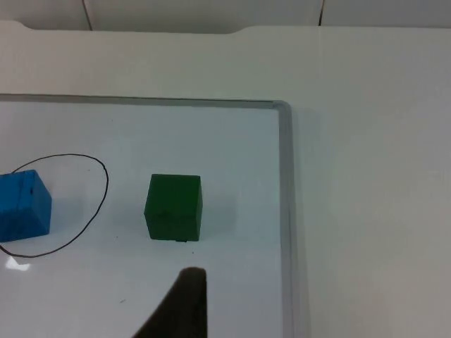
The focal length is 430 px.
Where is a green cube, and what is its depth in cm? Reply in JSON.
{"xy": [173, 211], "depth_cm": 40.2}
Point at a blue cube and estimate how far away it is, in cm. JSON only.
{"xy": [25, 200], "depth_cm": 41.5}
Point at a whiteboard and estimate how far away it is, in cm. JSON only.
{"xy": [97, 288], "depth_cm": 40.8}
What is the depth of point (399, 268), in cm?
41.4
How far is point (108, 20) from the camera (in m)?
0.750
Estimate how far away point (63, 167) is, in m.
0.510
